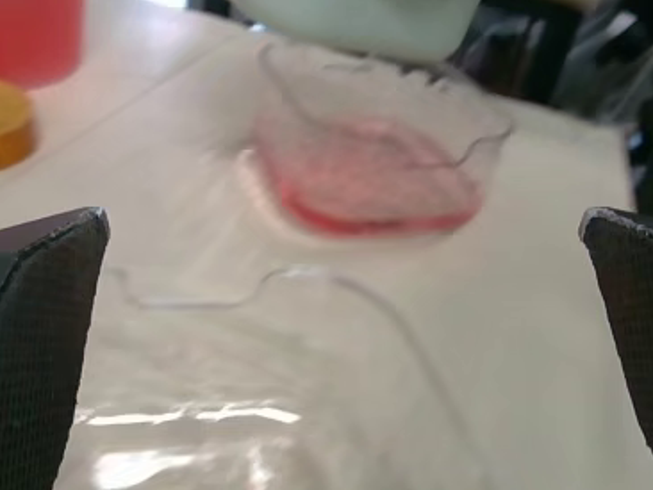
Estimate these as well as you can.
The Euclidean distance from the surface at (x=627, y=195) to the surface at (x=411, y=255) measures 0.234 meters.
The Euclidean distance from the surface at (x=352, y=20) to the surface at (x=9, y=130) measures 0.229 meters.
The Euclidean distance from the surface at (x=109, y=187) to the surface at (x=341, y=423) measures 0.215 meters.
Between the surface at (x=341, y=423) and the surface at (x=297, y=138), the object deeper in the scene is the surface at (x=297, y=138).
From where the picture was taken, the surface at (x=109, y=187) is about 0.432 meters away.
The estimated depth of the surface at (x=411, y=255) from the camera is 0.438 meters.
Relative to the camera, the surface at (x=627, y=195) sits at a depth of 0.570 meters.
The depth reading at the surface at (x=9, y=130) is 0.429 meters.
